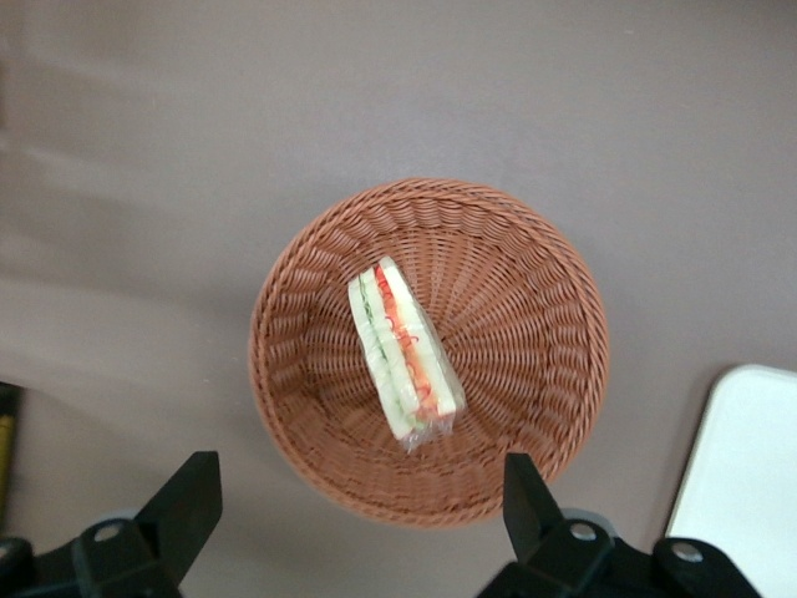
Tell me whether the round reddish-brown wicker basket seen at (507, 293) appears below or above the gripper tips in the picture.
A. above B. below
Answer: A. above
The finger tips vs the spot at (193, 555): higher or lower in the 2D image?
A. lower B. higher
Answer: B. higher
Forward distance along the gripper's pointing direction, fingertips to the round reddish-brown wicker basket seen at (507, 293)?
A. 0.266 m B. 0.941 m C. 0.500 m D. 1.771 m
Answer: A. 0.266 m
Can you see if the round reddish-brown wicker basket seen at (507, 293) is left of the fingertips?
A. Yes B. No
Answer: B. No
